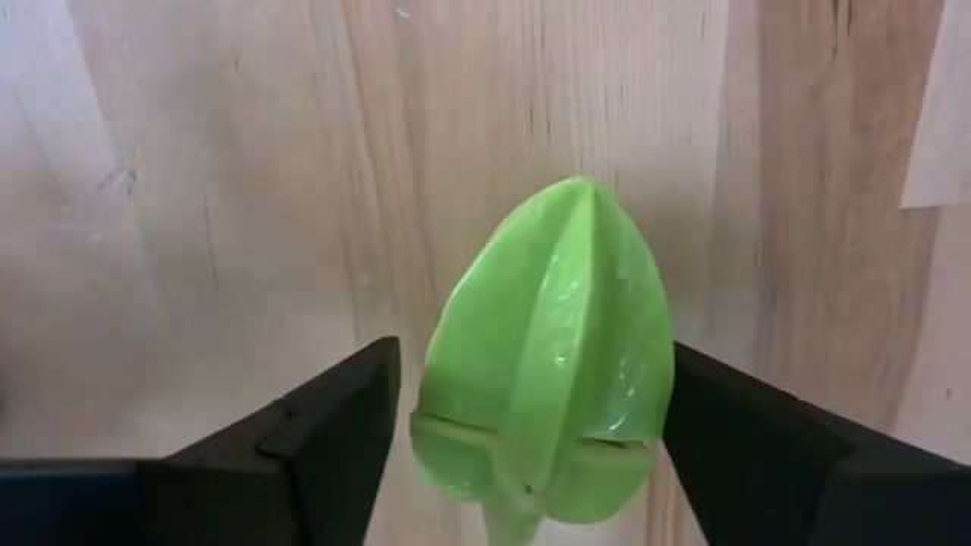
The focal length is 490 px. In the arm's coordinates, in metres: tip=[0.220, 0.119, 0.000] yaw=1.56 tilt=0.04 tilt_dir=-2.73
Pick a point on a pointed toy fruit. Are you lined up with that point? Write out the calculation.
Pointed toy fruit: pixel (546, 357)
Spot straight below the gripper: (534, 363)
Gap right in the picture ≈ 0.001 m
Gap up in the picture ≈ 0.013 m
Picture right, in the arm's axes = (cos(yaw), sin(yaw)) = (cos(1.56), sin(1.56)) = (0.011, 1.000)
Picture up, in the arm's axes = (-sin(yaw), cos(yaw)) = (-1.000, 0.011)
Move = gap right × picture right + gap up × picture up = 0.001 × (0.011, 1.000) + 0.013 × (-1.000, 0.011) = (-0.013, 0.001) m
Goal = tip + move = (0.220, 0.119) + (-0.013, 0.001) = (0.207, 0.120) m
Length of the move = √((-0.013)² + 0.001²) = 0.013 m
Lined up (within 0.02 m)? 0.013 < 0.02, so yes
